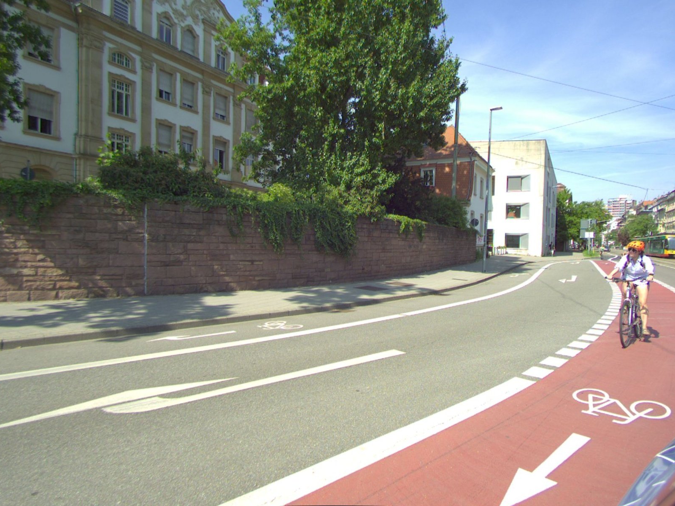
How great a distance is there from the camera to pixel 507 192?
5207cm

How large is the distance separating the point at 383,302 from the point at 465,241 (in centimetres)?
1831

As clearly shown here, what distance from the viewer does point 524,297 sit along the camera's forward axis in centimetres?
1262

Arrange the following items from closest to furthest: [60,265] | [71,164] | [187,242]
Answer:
[60,265]
[187,242]
[71,164]

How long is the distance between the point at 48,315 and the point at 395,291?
8935 mm

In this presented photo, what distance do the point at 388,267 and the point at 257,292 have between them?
7.04 metres

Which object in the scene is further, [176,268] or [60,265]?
[176,268]

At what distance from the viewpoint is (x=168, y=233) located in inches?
416

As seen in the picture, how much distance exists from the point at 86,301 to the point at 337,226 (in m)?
7.55

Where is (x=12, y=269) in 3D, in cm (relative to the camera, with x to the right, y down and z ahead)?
(-696, 34, 890)

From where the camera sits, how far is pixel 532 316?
364 inches

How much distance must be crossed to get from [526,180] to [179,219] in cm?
4953

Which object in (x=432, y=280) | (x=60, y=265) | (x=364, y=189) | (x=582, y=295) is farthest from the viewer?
(x=364, y=189)

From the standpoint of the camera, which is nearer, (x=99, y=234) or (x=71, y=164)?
(x=99, y=234)

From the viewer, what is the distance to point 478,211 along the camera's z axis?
35.5 meters

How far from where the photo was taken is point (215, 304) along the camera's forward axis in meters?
9.54

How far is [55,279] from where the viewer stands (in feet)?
30.5

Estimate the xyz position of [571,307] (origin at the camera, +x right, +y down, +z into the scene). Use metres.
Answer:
(5.93, 1.33, 10.66)

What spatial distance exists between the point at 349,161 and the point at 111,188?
429 inches

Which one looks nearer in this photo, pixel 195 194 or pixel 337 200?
pixel 195 194

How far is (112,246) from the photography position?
9.85 m

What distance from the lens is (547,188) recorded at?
5200 cm

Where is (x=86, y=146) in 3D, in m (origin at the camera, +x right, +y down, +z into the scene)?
(-16.53, -6.77, 27.33)
